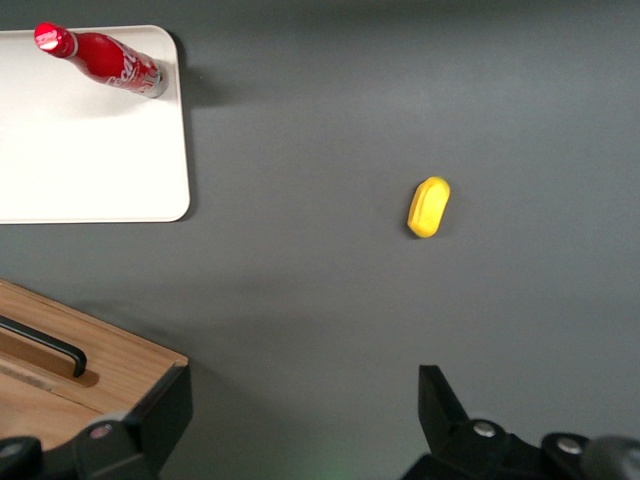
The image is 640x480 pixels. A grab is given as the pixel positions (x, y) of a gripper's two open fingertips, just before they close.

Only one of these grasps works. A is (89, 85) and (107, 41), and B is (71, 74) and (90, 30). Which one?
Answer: B

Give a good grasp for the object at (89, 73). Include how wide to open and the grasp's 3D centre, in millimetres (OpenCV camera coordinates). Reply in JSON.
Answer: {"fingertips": [[75, 75], [87, 26]], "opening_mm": 50, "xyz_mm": [-247, -192, 387]}

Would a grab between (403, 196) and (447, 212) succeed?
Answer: Yes

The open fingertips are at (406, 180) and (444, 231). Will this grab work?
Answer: Yes

